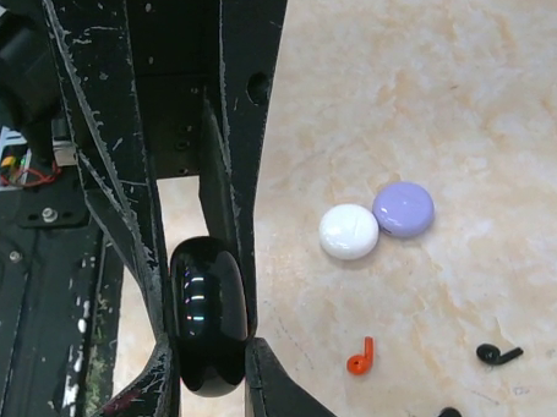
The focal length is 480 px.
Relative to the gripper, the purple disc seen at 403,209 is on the right.
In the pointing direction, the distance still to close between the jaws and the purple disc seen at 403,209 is twenty-two centimetres.
